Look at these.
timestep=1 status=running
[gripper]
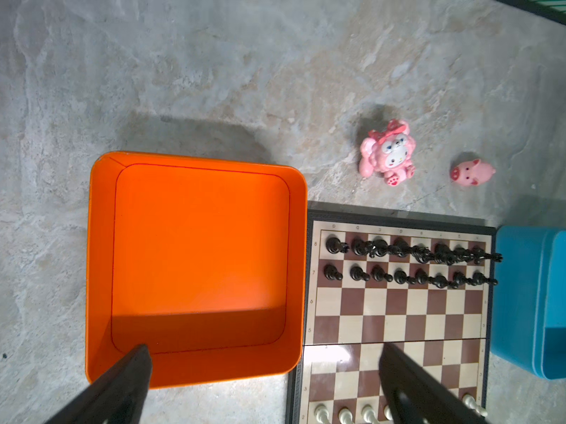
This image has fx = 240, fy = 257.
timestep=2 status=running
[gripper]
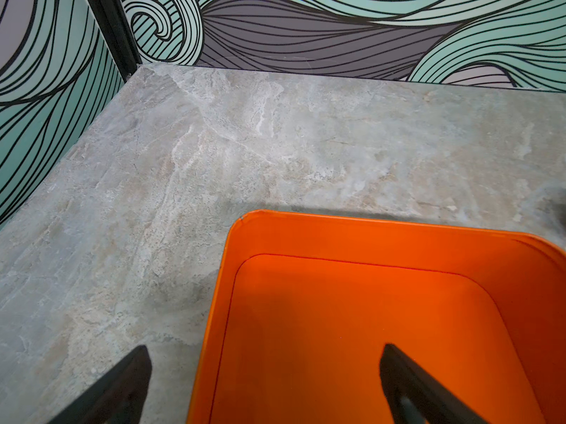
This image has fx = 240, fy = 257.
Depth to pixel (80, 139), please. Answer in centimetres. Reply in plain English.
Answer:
Looking through the camera, pixel (80, 139) is about 25.1 cm away.
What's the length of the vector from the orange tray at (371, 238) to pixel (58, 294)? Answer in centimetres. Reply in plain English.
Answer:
The real-world distance between the orange tray at (371, 238) and pixel (58, 294) is approximately 22.1 cm.
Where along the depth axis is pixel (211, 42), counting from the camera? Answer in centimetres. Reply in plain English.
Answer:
The range from the camera to pixel (211, 42) is 36.9 cm.
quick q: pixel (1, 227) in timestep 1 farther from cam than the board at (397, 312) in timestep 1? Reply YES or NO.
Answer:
NO.
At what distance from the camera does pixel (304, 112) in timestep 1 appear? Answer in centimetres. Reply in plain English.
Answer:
Pixel (304, 112) in timestep 1 appears at a camera distance of 29.1 cm.
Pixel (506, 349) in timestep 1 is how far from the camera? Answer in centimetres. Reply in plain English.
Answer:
Looking through the camera, pixel (506, 349) in timestep 1 is about 34.9 cm away.
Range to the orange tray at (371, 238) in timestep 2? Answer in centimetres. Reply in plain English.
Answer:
The picture puts the orange tray at (371, 238) in timestep 2 at a depth of 15.5 cm.
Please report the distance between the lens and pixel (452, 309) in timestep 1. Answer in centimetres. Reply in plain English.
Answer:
Pixel (452, 309) in timestep 1 sits 33.3 cm from the camera.
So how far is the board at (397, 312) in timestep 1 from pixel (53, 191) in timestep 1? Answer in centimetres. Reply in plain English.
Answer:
Pixel (53, 191) in timestep 1 lies at a distance from the board at (397, 312) in timestep 1 of about 39.7 cm.
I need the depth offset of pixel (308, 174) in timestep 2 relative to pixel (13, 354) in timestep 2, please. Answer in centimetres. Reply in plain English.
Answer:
Subtracting the depth of pixel (13, 354) in timestep 2 from that of pixel (308, 174) in timestep 2 gives 10.6 cm.
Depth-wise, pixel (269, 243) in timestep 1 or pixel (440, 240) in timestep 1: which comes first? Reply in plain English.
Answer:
Of pixel (440, 240) in timestep 1 and pixel (269, 243) in timestep 1, the one nearer the lens is pixel (269, 243) in timestep 1.
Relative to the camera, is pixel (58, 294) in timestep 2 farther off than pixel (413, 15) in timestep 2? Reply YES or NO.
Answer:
NO.
